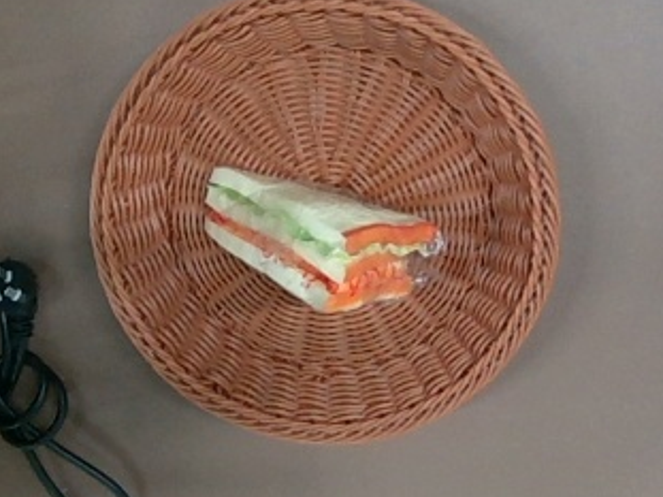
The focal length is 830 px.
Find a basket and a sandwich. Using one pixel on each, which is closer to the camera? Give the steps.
Basket: at (348, 88), depth ≈ 52.9 cm
Sandwich: at (344, 252), depth ≈ 47.2 cm
Depths: 47.2 < 52.9
Closer to the camera: sandwich
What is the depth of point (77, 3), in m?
0.549
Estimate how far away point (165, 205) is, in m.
0.553
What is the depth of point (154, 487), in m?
0.628
